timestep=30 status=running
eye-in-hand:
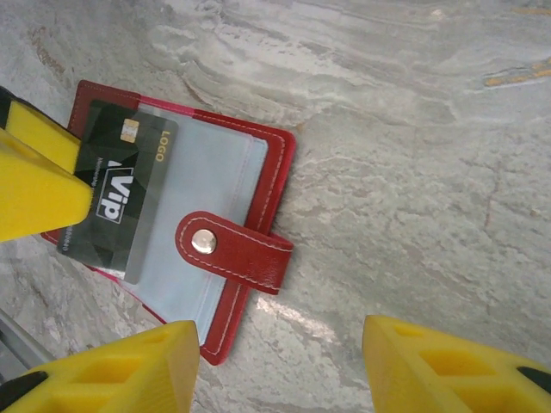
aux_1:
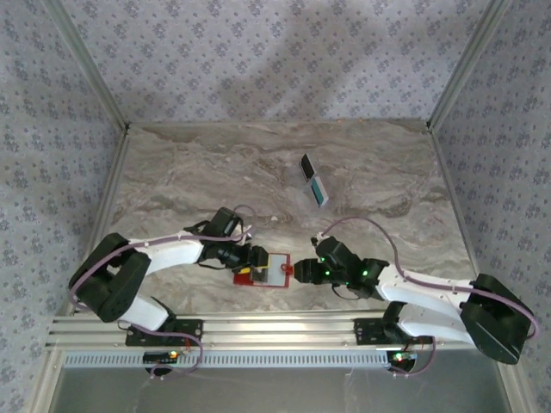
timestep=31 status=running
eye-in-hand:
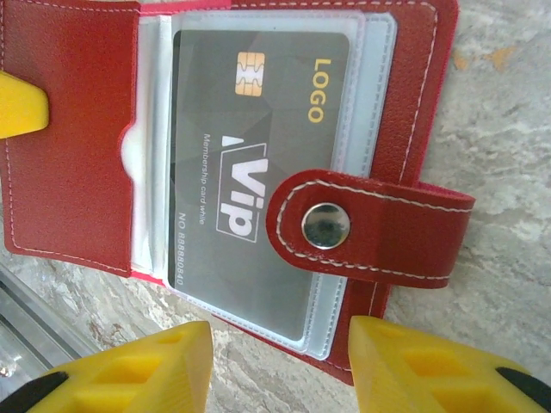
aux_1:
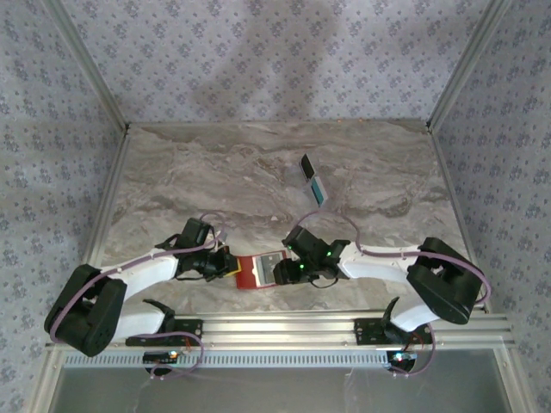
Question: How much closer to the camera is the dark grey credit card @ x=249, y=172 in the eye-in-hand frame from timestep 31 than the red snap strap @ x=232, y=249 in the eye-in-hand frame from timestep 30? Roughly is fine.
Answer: 3 cm

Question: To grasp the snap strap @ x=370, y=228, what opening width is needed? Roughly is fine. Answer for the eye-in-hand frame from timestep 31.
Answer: 2 cm

